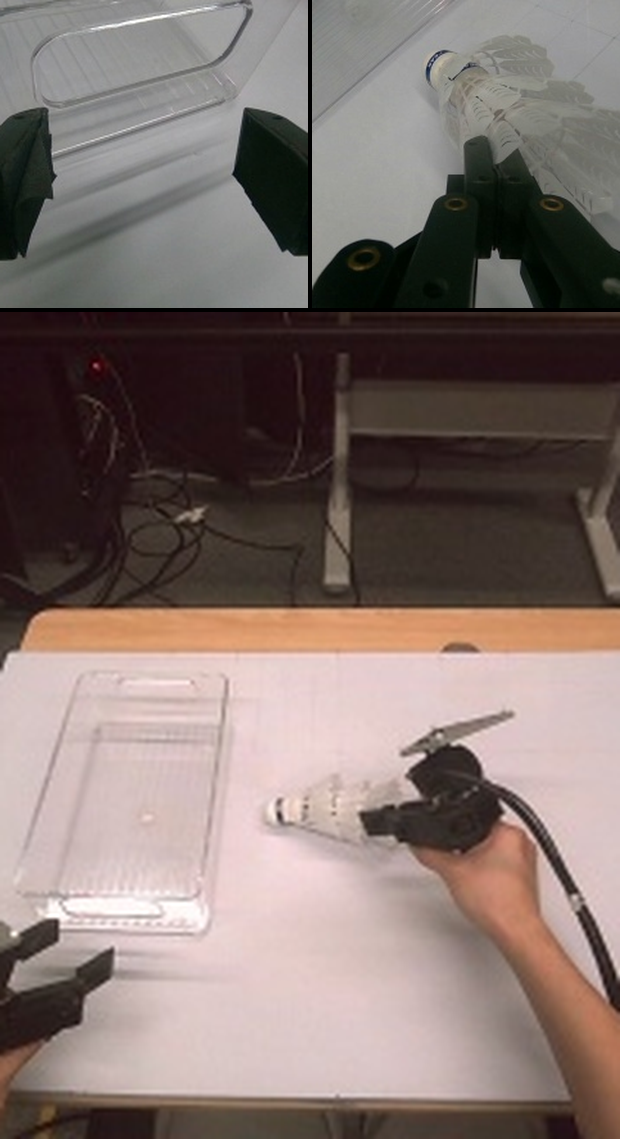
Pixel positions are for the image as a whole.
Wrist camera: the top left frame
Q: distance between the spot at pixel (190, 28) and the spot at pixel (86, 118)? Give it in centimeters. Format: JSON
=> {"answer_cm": 10.9}
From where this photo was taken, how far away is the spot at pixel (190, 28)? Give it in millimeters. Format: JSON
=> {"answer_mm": 223}
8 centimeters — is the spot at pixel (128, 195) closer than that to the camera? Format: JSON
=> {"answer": false}
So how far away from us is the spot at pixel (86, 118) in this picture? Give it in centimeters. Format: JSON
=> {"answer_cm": 16.3}
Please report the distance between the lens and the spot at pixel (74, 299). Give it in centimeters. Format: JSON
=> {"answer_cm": 12.1}
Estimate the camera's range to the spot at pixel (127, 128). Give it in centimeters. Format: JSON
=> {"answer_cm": 16.5}
